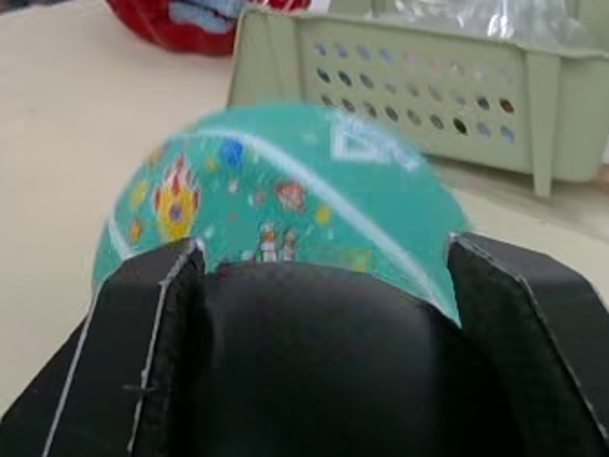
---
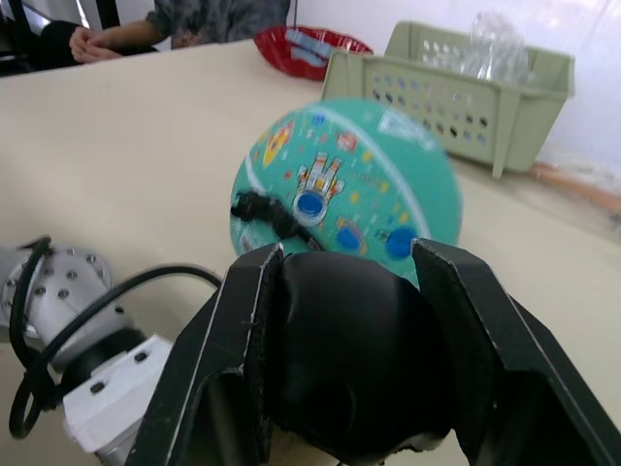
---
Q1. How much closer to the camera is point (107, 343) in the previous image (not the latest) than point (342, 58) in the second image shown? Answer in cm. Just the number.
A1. 44.8

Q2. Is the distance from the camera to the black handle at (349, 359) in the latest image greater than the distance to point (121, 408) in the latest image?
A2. no

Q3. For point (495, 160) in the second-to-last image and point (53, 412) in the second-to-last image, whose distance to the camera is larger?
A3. point (495, 160) in the second-to-last image

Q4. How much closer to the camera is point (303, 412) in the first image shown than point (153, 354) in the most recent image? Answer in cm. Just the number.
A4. 11.0

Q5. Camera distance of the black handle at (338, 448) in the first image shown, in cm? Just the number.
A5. 6.7

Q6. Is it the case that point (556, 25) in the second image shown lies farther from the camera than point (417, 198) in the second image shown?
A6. yes

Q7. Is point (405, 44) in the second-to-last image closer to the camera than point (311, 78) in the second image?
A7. yes

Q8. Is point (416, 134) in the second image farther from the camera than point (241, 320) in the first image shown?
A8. yes

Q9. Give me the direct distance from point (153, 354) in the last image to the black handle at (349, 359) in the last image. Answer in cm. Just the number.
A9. 14.3

